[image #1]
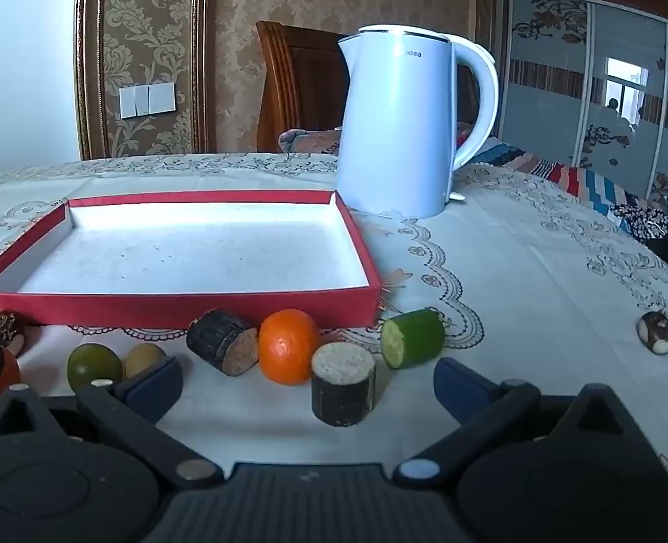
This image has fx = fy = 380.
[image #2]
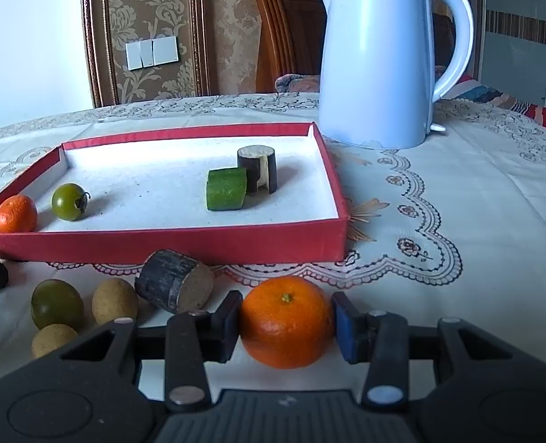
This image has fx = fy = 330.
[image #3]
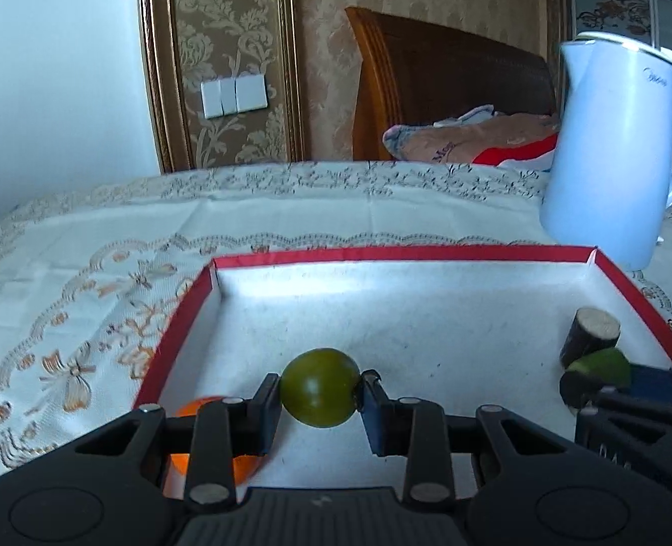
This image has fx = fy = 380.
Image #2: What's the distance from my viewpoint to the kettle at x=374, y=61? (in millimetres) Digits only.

356

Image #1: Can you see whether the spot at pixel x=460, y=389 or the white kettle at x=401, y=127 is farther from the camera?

white kettle at x=401, y=127

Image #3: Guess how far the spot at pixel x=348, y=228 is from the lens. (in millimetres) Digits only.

382

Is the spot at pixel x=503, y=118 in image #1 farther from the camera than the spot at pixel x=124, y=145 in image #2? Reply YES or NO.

YES

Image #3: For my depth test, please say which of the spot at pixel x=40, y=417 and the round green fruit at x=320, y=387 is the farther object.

spot at pixel x=40, y=417

